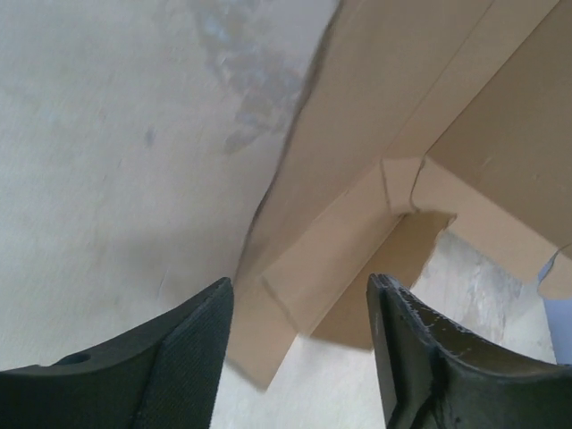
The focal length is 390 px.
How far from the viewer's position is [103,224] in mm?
226

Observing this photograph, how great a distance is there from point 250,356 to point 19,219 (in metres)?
0.156

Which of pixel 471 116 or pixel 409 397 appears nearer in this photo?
pixel 409 397

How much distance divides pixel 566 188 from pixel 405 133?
0.518 ft

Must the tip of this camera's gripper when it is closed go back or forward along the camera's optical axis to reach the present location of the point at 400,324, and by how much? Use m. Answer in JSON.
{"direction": "back", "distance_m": 0.039}

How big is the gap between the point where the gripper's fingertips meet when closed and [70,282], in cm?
13.6

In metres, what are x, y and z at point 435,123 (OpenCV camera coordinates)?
(0.144, -0.087, 0.356)

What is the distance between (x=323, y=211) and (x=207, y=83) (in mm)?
136

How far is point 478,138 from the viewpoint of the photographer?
1.140 feet

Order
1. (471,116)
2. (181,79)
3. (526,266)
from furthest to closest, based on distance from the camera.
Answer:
(526,266)
(471,116)
(181,79)

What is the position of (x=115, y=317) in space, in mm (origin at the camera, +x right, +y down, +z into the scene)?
(-93, 57, 221)

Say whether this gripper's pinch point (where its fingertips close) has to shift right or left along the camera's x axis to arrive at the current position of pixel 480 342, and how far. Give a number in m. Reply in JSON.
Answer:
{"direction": "right", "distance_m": 0.036}

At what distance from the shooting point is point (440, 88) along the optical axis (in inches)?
12.81

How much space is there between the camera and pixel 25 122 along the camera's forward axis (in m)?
0.214

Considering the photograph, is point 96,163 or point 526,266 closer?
point 96,163

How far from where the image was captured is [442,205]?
0.393 meters

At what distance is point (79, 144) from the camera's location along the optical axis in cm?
22.7

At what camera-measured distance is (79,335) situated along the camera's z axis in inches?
8.24

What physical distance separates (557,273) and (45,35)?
0.479 meters

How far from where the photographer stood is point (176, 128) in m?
0.265

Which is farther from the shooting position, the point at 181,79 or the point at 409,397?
the point at 181,79

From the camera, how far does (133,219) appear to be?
0.775 ft

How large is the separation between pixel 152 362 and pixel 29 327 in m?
0.152

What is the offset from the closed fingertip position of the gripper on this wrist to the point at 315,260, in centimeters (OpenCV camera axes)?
(1.7, 1.2, 16.8)

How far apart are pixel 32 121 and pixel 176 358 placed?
18.2 cm

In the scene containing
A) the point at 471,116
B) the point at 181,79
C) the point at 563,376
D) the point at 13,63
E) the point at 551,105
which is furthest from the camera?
the point at 471,116

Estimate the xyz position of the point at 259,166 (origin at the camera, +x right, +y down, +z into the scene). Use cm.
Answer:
(-1.9, -3.7, 30.1)
